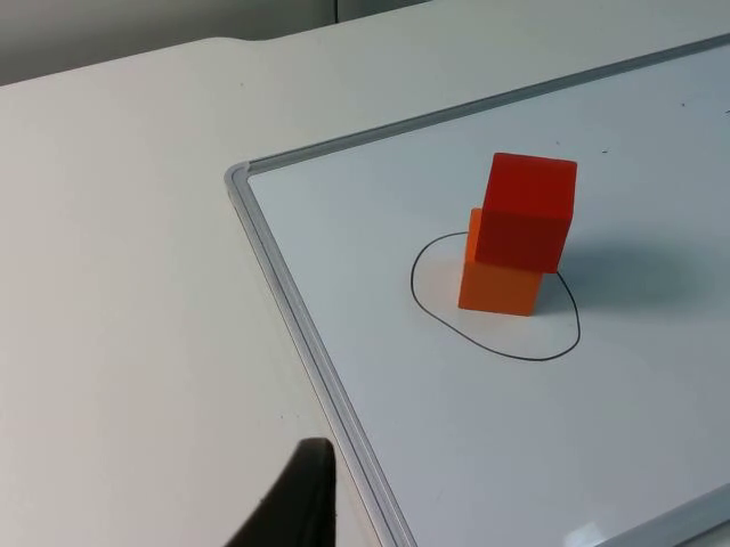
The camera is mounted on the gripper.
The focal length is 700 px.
in the image, relative to the whiteboard at pixel (597, 445), is the drawn circle left or right? Answer: left
quick one: in the image, would the red cube at pixel (530, 190) go down or up to get to the whiteboard at pixel (597, 445)? Answer: down
Relative to where the whiteboard at pixel (597, 445) is in the frame, is the orange cube at pixel (497, 290) up or down? Answer: up
Is the gripper opening of 90 mm too narrow to fit around the red cube at pixel (530, 190)? (yes/no) Answer: no
Should the red cube at pixel (530, 190) go left or right if it is to be horizontally centred in this photo? Answer: left
Which way sideways should the orange cube at pixel (497, 290) move so that it sits halfway across the photo horizontally? Answer: left
Which way does the whiteboard at pixel (597, 445) have to go in the picture to reach the drawn circle? Up or down? Answer: up
